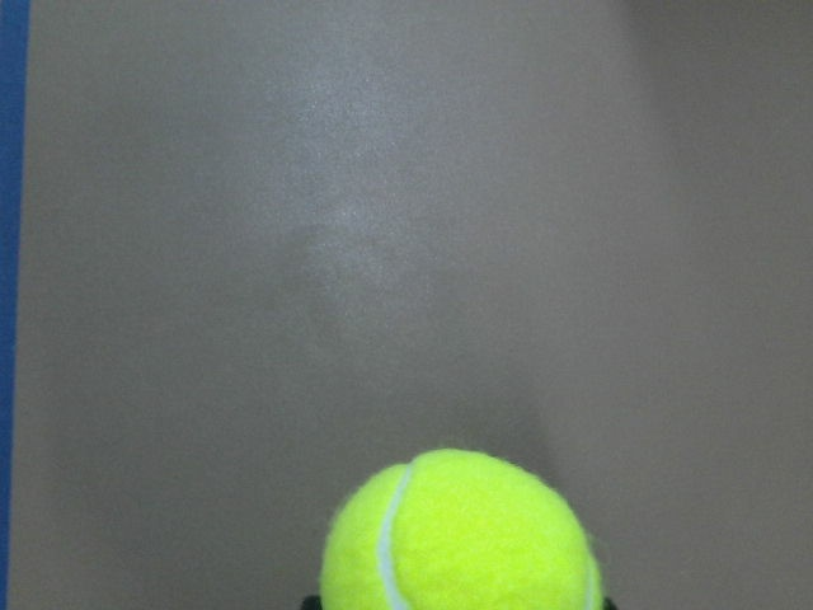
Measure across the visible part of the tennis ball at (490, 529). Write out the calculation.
Physical size ≈ 6.1 cm
Endpoints: (332, 529), (582, 529)
Apparent size = 582 − 332 = 250 px
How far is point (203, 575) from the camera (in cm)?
17.2
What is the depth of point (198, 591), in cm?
17.1
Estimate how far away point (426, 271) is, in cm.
20.7
